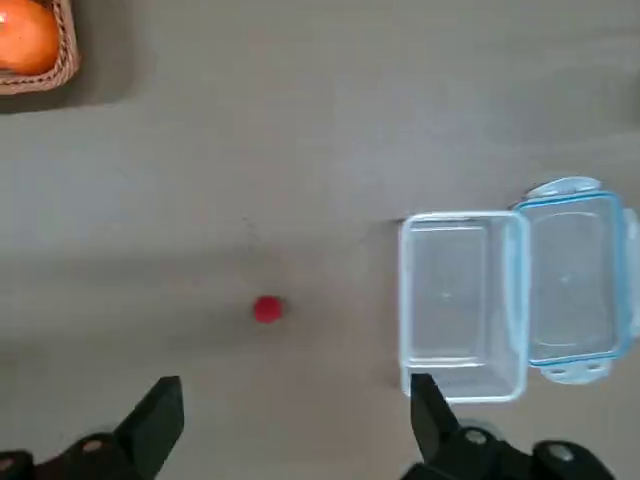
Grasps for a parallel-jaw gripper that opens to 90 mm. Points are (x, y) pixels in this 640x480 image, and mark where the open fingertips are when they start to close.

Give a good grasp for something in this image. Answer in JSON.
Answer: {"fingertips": [[249, 297], [287, 319]]}

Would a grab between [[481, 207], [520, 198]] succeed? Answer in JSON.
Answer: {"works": false, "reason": "finger_hits_object"}

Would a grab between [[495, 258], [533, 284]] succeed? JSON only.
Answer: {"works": false, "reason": "slips"}

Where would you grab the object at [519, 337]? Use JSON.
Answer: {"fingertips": [[487, 297], [534, 295]]}

